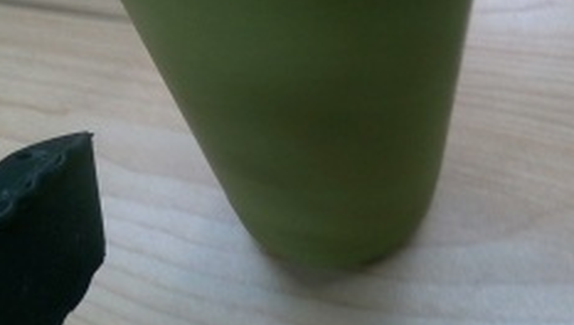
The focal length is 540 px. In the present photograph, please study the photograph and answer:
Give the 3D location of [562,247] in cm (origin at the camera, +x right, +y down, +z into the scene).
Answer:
(8.8, 2.7, 16.7)

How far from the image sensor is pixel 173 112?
8.53 inches

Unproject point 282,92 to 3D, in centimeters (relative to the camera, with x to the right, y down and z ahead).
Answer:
(-0.1, -1.3, 9.9)

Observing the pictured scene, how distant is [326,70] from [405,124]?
30 millimetres

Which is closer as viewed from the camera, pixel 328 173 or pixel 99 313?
pixel 328 173

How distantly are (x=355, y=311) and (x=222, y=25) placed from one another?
11.1cm

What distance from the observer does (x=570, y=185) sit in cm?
17.6

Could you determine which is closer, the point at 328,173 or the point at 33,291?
the point at 33,291

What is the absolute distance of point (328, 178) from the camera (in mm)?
125

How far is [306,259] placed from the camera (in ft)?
0.562

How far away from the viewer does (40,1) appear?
263 mm

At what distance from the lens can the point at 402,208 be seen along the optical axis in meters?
0.148

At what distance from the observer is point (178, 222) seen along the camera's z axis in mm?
193

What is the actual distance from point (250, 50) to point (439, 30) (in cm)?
3.5

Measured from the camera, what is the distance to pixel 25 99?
0.761 feet

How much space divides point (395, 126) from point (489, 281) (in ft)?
0.256

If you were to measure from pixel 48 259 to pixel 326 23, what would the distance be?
0.175 ft

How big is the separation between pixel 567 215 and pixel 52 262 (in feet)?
0.512

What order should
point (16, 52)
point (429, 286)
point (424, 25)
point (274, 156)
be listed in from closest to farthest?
point (424, 25), point (274, 156), point (429, 286), point (16, 52)

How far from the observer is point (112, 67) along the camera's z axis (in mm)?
234

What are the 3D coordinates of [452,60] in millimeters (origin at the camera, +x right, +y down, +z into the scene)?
(32, -20, 100)

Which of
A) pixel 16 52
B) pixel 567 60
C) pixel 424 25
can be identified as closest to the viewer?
pixel 424 25
